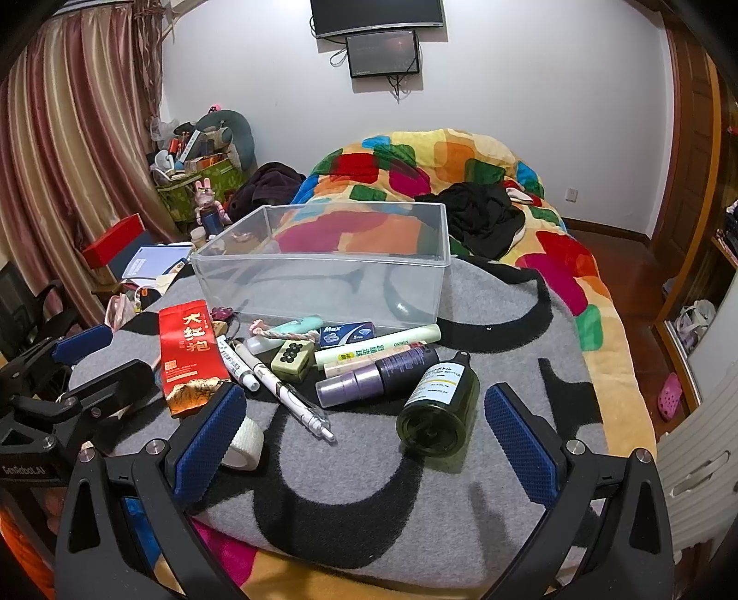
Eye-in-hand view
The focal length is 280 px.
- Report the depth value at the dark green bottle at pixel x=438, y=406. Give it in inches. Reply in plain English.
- The estimated depth of the dark green bottle at pixel x=438, y=406 from the camera is 5.4 inches.
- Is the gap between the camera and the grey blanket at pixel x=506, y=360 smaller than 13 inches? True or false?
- True
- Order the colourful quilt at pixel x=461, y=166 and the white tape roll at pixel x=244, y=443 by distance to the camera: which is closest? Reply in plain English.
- From the camera's viewpoint, the closer of the colourful quilt at pixel x=461, y=166 and the white tape roll at pixel x=244, y=443 is the white tape roll.
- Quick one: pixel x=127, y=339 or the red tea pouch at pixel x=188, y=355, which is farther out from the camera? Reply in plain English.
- Given the red tea pouch at pixel x=188, y=355 and pixel x=127, y=339, the farther one from the lens is pixel x=127, y=339.
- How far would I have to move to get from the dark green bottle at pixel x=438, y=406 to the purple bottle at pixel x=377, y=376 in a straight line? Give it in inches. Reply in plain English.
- The 3D distance between the dark green bottle at pixel x=438, y=406 and the purple bottle at pixel x=377, y=376 comes to 2.3 inches.
